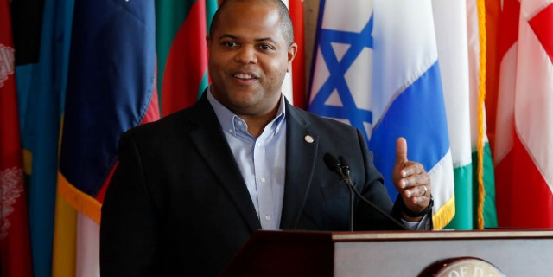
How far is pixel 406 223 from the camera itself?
362cm

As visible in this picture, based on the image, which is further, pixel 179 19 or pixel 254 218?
pixel 179 19

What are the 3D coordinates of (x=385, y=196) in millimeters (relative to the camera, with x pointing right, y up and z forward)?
(295, -158, 4109)

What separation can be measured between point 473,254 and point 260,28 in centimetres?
152

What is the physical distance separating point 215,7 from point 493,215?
1680 millimetres

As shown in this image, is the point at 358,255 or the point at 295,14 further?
the point at 295,14

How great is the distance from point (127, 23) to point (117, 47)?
0.09 m

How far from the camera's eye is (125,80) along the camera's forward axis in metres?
5.20

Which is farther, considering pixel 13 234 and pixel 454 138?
pixel 454 138

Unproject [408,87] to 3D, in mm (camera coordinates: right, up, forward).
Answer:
(522, 200, 6027)

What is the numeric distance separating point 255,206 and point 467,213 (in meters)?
2.61

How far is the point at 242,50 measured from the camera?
4.00 meters

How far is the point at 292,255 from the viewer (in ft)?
8.35

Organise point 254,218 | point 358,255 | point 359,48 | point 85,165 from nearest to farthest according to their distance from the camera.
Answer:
point 358,255
point 254,218
point 85,165
point 359,48

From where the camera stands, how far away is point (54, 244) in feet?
17.6

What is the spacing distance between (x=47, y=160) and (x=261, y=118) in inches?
60.4

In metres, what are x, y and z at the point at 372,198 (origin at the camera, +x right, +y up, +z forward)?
(0.25, -0.16, 4.02)

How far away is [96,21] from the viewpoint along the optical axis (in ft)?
17.0

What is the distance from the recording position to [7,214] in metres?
5.32

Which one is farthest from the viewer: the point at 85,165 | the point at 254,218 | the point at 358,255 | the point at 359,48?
the point at 359,48

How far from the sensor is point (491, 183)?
6.74 m

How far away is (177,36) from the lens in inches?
225

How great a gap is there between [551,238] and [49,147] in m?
2.94
